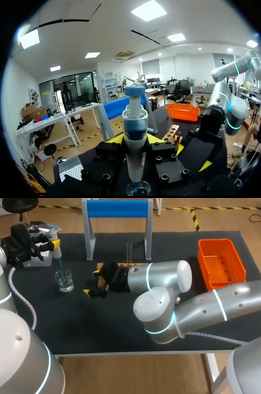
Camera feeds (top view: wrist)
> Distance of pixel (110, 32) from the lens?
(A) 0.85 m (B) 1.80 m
(B)
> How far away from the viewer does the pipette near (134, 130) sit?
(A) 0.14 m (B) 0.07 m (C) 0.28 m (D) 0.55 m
(B)
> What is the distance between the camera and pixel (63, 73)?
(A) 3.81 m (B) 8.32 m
(A)
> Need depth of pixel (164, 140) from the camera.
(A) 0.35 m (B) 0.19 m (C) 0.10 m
(A)
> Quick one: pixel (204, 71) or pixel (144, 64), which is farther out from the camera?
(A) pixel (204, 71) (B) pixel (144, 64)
(B)
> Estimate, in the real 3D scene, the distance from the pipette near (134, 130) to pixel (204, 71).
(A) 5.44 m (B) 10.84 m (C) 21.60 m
(A)
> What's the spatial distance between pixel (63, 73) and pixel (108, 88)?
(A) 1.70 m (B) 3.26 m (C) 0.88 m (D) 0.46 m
(B)
